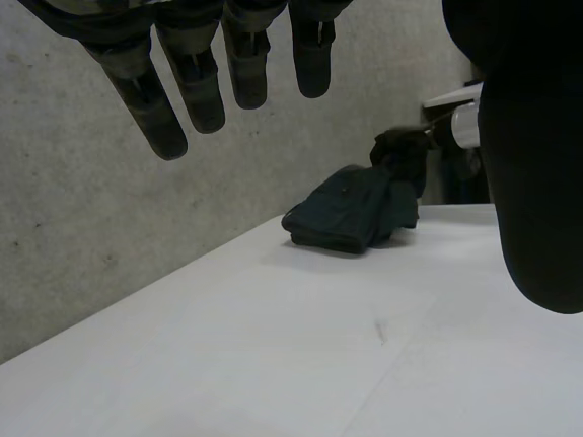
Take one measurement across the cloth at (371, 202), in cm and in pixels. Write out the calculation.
True span: about 23.0 cm
Opposite edges: (319, 247), (425, 157)
Span in pixels = sqrt((425 - 319)^2 + (247 - 157)^2) = 139 px
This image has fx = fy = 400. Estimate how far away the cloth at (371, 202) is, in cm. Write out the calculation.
Distance = focal length * true span / span in pixels = 400 * 23.0 / 139 = 66.2 cm
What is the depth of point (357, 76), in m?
1.28
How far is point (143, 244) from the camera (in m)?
0.74
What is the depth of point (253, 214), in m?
0.96
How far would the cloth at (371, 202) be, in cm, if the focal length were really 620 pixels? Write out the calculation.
Distance = focal length * true span / span in pixels = 620 * 23.0 / 139 = 102.6 cm
